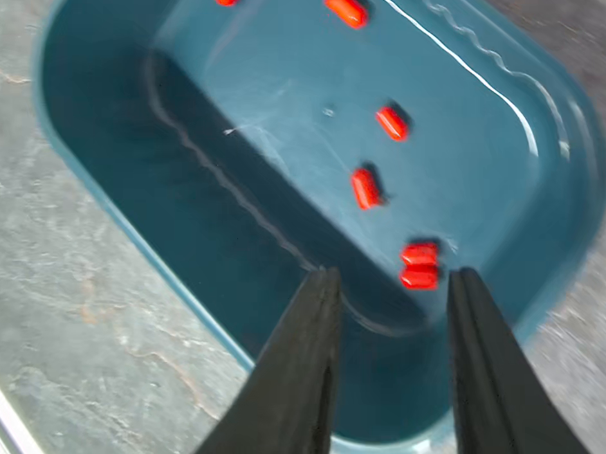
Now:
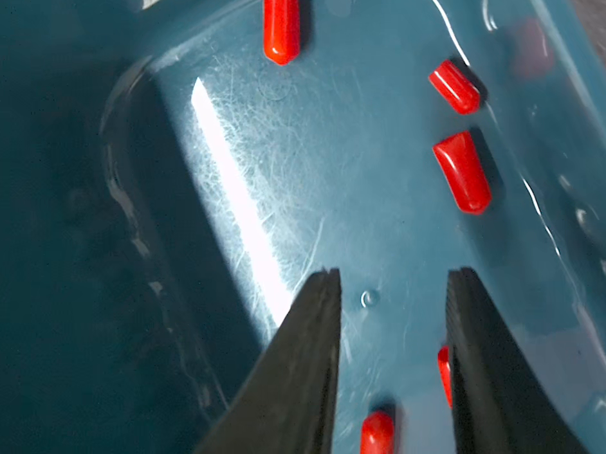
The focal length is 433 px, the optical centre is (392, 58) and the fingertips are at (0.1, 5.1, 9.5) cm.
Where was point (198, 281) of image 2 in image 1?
[230, 151]
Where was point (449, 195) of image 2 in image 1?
[347, 27]
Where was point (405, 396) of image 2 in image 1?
[371, 157]
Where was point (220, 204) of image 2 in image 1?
[226, 101]
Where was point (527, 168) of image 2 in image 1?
out of view
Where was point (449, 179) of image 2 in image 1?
[340, 15]
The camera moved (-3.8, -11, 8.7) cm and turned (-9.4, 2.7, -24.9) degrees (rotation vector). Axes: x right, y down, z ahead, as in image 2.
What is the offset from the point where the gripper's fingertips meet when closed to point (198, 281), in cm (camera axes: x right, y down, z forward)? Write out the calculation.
In image 1: (230, 151)
Lens distortion: small
With the camera's turn undone = (230, 151) rotated by (9.4, -2.7, 24.9) degrees = (199, 0)
Shift in y = 0 - 281 = -281 px
Pixels from centre = 0 - 58 = -58 px
Depth = (focal length * move down - pixels from centre * move ahead) / shift = (433 * (-11) - (-58) * 8.7) / (-281) = (-4763 - (-504.6)) / (-281) = -4258.4 / (-281) = 15.2 cm
Right of the camera ≈ -6.8 cm
Down from the camera ≈ 7.3 cm
Offset = (right, down, depth) - fingertips = (-6.8, 7.3, 15.2) - (0.1, 5.1, 9.5) = (-6.9, 2.2, 5.7) cm
Is that point where the fingertips would close? no
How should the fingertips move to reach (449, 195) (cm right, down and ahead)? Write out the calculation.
In image 1: (347, 27)
Lens distortion: small
With the camera's turn undone = (347, 27) rotated by (9.4, -2.7, 24.9) degrees = (359, -65)
Shift in y = -65 - 195 = -260 px
Pixels from centre = -65 - 58 = -123 px
Depth = (focal length * move down - pixels from centre * move ahead) / shift = (433 * (-11) - (-123) * 8.7) / (-260) = (-4763 - (-1070.1)) / (-260) = -3692.9 / (-260) = 14.2 cm
Right of the camera ≈ 1.9 cm
Down from the camera ≈ 4.2 cm
Offset = (right, down, depth) - fingertips = (1.9, 4.2, 14.2) - (0.1, 5.1, 9.5) = (1.8, -0.9, 4.7) cm
Is that point where the fingertips would close? no
